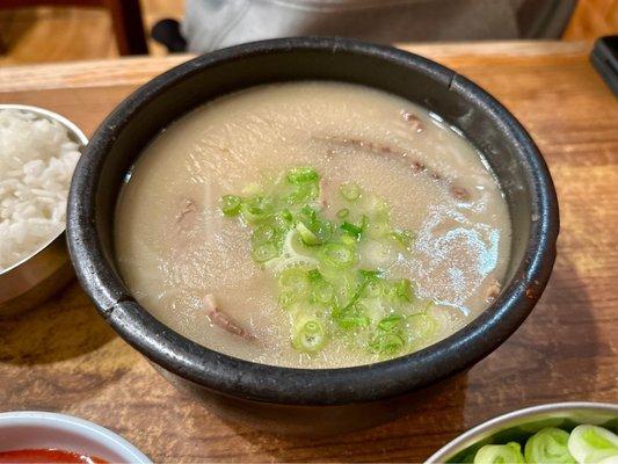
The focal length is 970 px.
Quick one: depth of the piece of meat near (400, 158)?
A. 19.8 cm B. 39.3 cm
B. 39.3 cm
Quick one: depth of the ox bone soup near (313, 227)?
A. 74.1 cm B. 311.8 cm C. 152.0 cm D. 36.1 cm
D. 36.1 cm
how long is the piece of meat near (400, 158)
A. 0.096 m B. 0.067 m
B. 0.067 m
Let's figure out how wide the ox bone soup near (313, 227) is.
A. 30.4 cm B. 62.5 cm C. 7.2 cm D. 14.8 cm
D. 14.8 cm
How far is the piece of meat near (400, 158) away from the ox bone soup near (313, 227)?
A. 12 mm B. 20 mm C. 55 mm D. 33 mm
C. 55 mm
